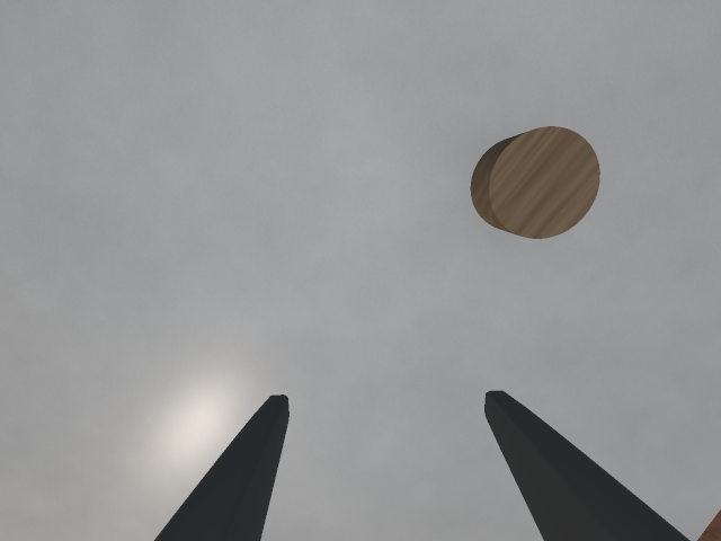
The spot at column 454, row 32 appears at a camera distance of 0.12m.
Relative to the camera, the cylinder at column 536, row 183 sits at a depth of 0.11m.
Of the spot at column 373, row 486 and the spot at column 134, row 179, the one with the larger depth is the spot at column 373, row 486.
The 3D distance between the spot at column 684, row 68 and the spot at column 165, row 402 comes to 0.26m.
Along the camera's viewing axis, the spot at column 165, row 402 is 0.16m out.
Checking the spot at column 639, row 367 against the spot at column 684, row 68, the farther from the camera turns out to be the spot at column 639, row 367.
